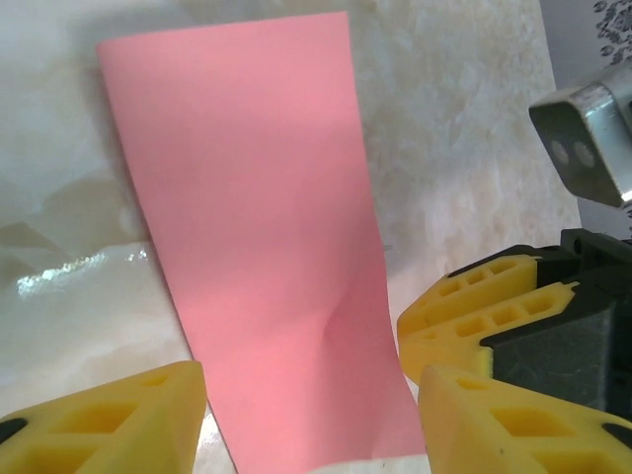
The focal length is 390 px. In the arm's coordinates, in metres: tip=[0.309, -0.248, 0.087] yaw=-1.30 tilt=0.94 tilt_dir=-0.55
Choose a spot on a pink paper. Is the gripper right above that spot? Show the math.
Pink paper: pixel (267, 271)
Going straight down, the gripper lands at: (174, 348)
Error right in the picture ≈ 0.041 m
Error up in the picture ≈ 0.030 m
Picture right, in the arm's axes = (cos(yaw), sin(yaw)) = (cos(-1.30), sin(-1.30)) = (0.267, -0.964)
Picture up, in the arm's axes = (-sin(yaw), cos(yaw)) = (0.964, 0.267)
Move = error right · picture right + error up · picture up = 0.041 · (0.267, -0.964) + 0.030 · (0.964, 0.267) = (0.040, -0.032) m
Goal = tip + move = (0.309, -0.248) + (0.040, -0.032) = (0.349, -0.280) m
Distance to move = √(0.040² + (-0.032)²) = 0.051 m
Lined up (within 0.02 m)? 0.051 ≥ 0.02, so no
